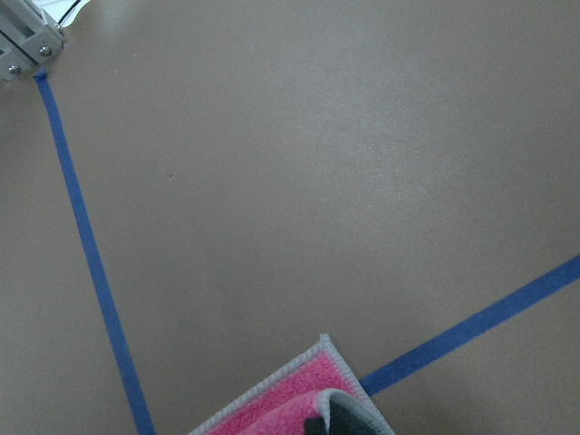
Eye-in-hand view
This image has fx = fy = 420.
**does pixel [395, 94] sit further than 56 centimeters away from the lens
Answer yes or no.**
no

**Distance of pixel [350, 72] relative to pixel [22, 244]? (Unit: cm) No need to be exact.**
28

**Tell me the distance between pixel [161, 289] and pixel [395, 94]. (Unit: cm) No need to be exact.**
20

